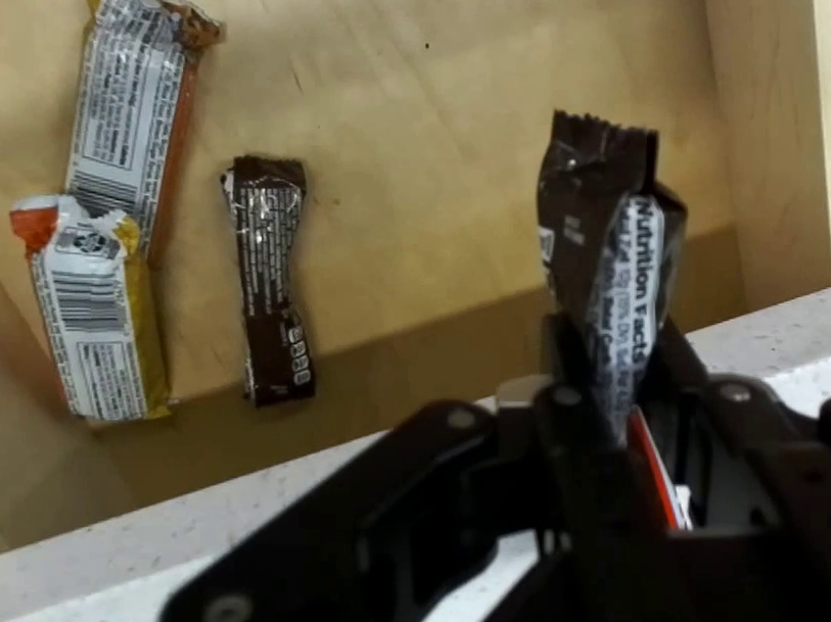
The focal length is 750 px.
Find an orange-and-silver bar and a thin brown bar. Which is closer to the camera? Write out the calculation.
Orange-and-silver bar: at (128, 113), depth ≈ 29.5 cm
Thin brown bar: at (272, 283), depth ≈ 32.7 cm
Depths: 29.5 < 32.7
Closer to the camera: orange-and-silver bar
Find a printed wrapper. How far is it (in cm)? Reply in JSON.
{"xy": [599, 216], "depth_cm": 13.7}
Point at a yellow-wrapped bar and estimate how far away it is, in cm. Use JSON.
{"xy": [101, 333], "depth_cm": 31.2}
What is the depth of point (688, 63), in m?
0.342
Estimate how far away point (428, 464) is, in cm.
11.0
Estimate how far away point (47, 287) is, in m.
0.294
